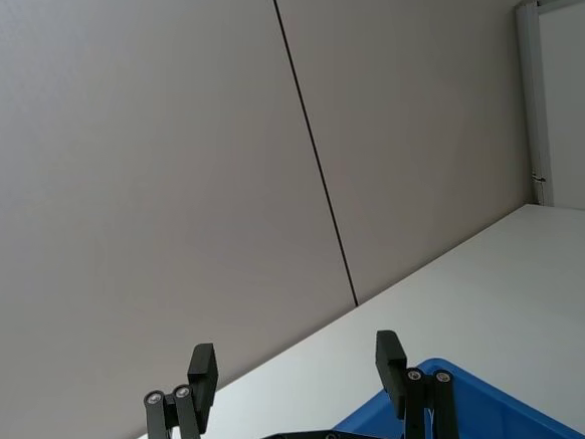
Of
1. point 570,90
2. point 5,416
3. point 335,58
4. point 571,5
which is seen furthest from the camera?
point 570,90

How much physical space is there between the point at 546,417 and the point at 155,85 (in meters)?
0.462

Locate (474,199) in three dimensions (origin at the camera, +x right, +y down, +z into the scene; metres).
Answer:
(0.325, -0.036, 0.711)

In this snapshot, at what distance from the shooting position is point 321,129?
54.1 centimetres

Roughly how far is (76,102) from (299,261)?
0.331m

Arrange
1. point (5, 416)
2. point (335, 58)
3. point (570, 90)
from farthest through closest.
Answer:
point (570, 90) → point (335, 58) → point (5, 416)

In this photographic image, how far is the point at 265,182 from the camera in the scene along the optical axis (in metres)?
0.513

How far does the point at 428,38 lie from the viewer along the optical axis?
0.604 m

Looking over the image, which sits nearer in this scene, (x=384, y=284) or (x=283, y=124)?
(x=283, y=124)

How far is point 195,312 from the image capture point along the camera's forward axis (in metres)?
0.493

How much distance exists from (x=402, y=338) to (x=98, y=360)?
36.7 cm

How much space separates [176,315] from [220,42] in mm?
331

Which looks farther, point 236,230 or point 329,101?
point 329,101

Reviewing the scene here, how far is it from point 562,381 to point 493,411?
0.398ft

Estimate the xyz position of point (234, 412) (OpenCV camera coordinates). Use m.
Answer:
(-0.067, 0.225, 0.458)

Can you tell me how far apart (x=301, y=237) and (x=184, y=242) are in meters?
0.162

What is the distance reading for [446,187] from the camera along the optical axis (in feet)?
2.207

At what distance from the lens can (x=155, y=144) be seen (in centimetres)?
44.1

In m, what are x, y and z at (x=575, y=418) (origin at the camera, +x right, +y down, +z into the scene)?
(0.245, 0.172, 0.347)

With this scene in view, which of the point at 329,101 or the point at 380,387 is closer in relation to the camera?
the point at 380,387

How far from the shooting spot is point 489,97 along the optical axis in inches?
27.00

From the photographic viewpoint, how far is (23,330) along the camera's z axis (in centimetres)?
40.2

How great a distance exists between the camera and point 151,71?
1.401 feet
